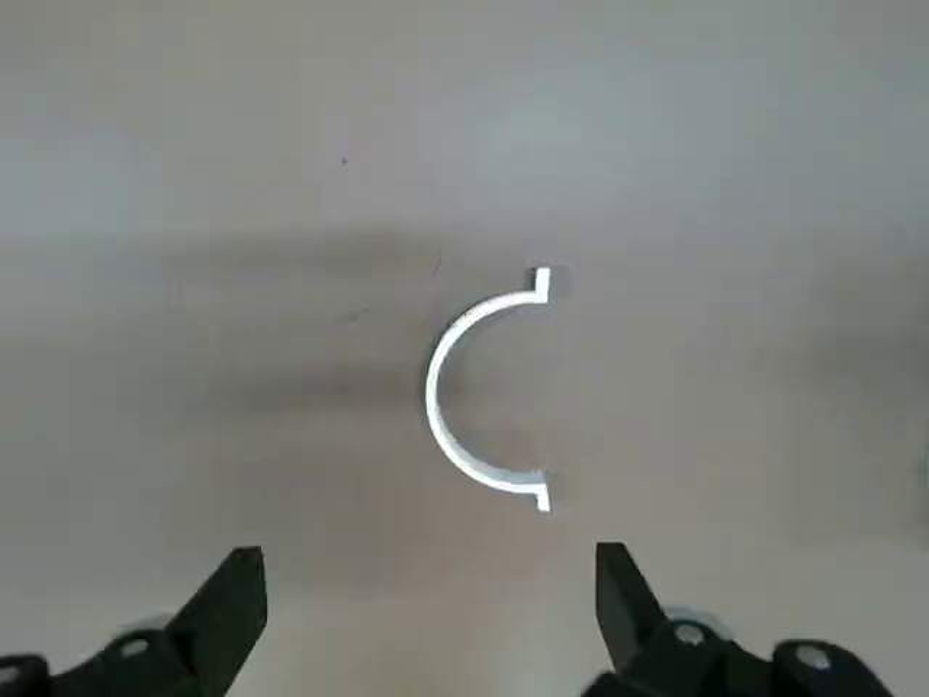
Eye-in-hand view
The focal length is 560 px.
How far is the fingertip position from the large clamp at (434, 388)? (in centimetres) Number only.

28.1

